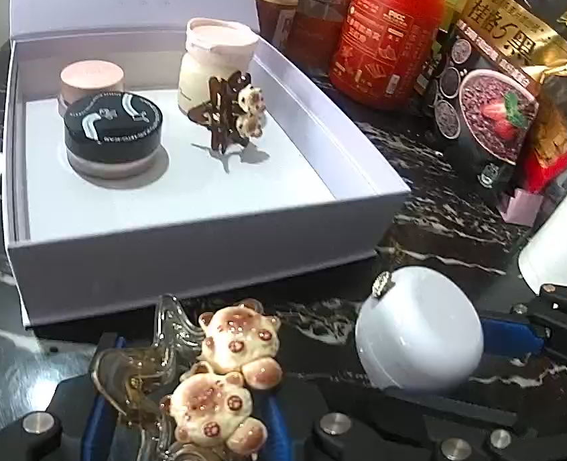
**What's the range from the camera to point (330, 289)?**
0.252 meters

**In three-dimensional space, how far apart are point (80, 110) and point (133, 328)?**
0.152 meters

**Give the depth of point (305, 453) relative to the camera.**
0.076 meters

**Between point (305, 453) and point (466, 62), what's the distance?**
0.433 meters

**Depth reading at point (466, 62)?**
0.390 meters

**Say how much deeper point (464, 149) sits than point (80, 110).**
0.159 meters

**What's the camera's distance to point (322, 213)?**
0.216 meters

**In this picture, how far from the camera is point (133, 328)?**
0.193 meters

